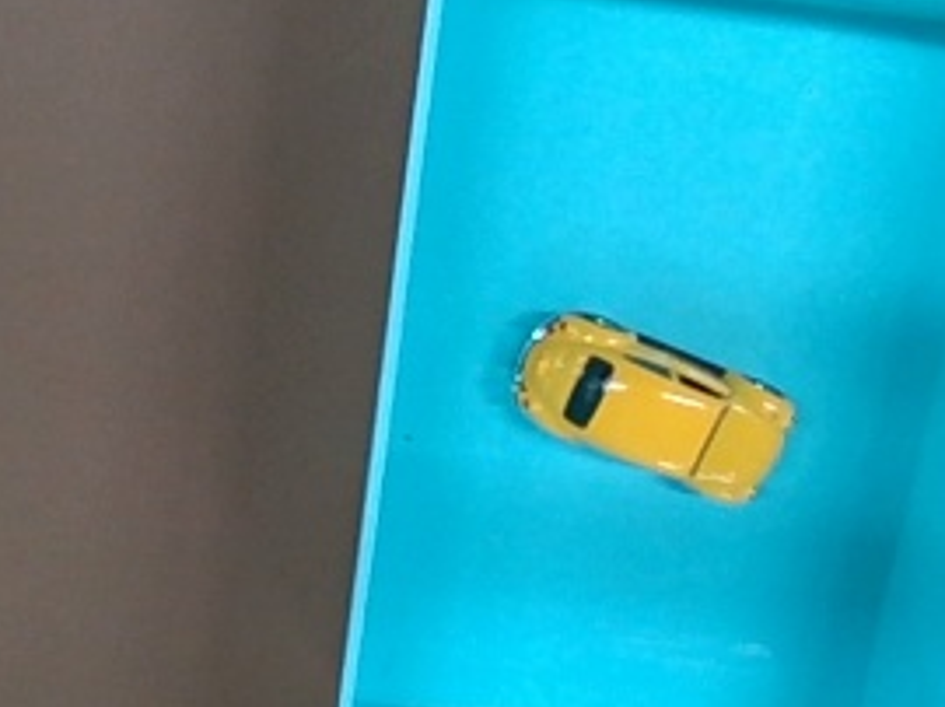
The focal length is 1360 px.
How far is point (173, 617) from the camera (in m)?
0.542
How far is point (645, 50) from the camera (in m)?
0.495
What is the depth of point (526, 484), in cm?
53.5
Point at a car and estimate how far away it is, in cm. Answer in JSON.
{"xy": [610, 386], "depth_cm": 49.3}
